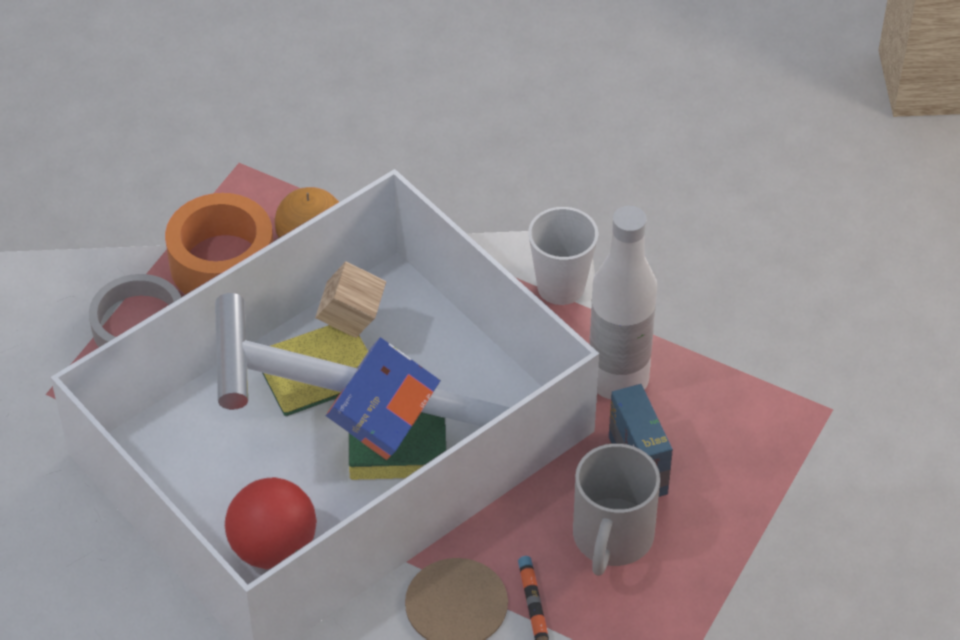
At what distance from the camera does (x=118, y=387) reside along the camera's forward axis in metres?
2.208

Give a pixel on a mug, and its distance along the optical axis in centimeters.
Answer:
(615,505), 218.6 centimeters

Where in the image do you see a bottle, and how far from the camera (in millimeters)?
(624, 306), 2160 millimeters

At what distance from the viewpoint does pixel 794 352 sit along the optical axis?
10.888 ft

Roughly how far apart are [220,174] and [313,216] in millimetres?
1226

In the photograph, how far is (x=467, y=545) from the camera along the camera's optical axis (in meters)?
2.163

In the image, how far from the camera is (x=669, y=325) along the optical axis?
3.350 meters

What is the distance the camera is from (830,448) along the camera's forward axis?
3.213 m

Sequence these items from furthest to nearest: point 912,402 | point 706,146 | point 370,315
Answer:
point 706,146 → point 912,402 → point 370,315

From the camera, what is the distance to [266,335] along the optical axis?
91.20 inches

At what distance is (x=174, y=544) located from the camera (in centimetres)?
209.5

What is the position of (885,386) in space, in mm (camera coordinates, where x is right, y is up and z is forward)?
(566, -93, 3280)

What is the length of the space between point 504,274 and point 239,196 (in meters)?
0.320

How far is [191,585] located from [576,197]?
150.2 cm

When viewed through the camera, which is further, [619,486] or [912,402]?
[912,402]

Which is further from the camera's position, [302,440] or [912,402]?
[912,402]

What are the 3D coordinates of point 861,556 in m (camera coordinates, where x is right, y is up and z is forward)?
(0.503, -0.312, 3.102)

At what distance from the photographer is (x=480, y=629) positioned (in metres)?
2.102

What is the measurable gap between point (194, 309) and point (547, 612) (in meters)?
0.438
